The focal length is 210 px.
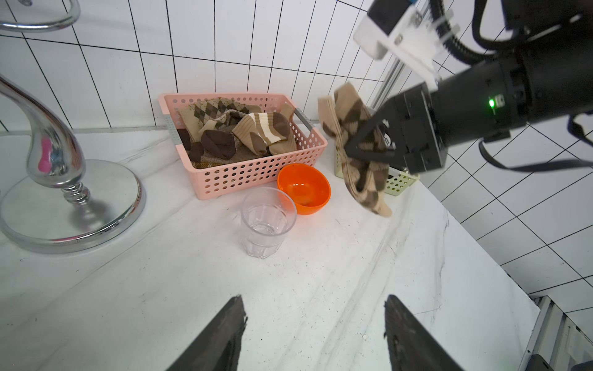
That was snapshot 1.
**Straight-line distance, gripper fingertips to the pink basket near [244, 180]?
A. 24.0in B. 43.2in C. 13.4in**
C

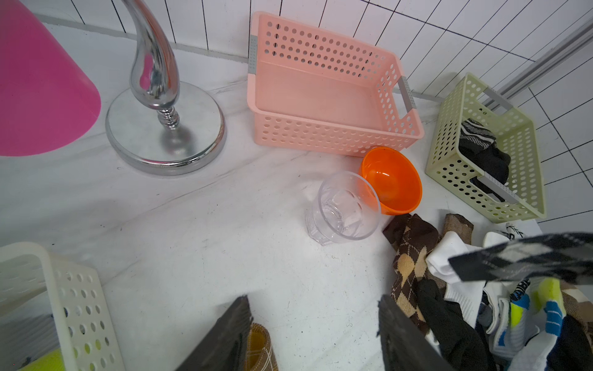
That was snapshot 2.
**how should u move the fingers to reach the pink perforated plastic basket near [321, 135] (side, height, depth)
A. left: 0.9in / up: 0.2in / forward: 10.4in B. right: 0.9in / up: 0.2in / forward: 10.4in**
B

